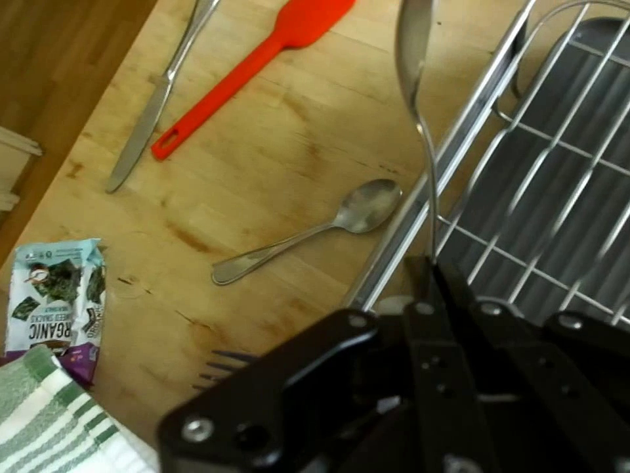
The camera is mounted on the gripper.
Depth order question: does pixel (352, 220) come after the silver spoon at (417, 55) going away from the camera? Yes
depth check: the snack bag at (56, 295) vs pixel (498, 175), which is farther The farther one is the snack bag at (56, 295).
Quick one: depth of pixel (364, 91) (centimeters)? Approximately 45.0 centimeters.
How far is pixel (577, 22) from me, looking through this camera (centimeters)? I'd say 34.8 centimeters.
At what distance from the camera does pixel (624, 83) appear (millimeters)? It's 334 millimeters away.
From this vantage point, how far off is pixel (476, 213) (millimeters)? Looks like 349 millimeters.
